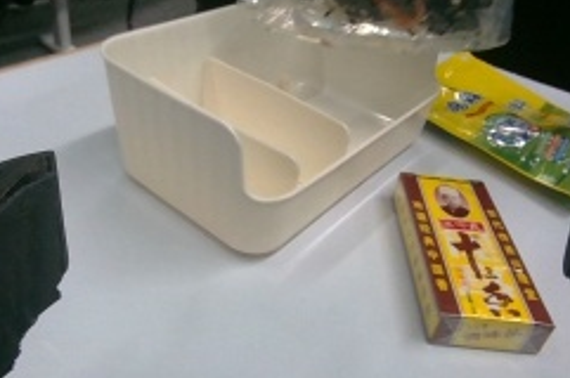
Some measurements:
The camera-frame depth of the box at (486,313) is 0.253 m.
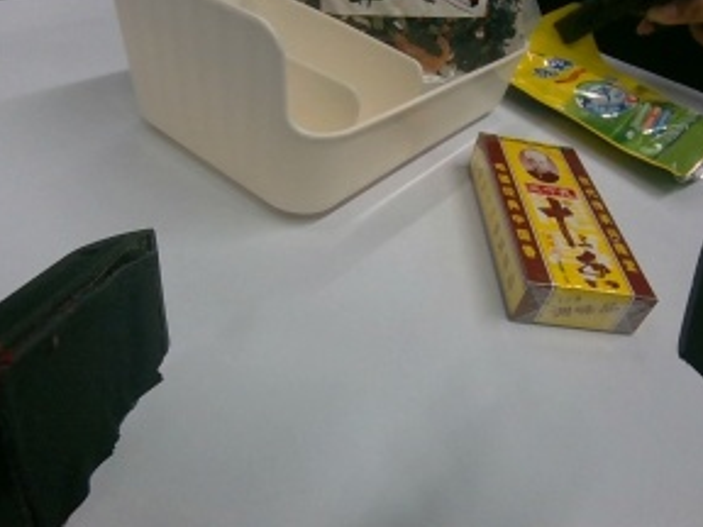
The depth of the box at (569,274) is 0.219 m.
